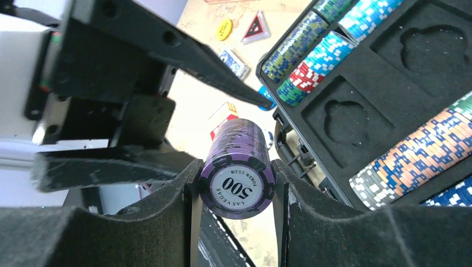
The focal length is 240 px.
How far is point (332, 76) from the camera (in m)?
0.29
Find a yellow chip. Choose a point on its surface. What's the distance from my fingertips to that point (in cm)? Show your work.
Where the fingertips would meet: pixel (237, 162), depth ≈ 15.0 cm
Yellow chip: pixel (223, 30), depth ≈ 55.3 cm
Forward = object depth - fingertip depth = 55.3 - 15.0 = 40.3 cm
Right of the fingertips ≈ -3.8 cm
Down from the fingertips ≈ -26.0 cm
Total distance = √(forward² + right² + down²) = √(40.3² + (-3.8)² + (-26.0)²) = 48.1 cm
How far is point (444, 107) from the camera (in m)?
0.21
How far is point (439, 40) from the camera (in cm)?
24.0
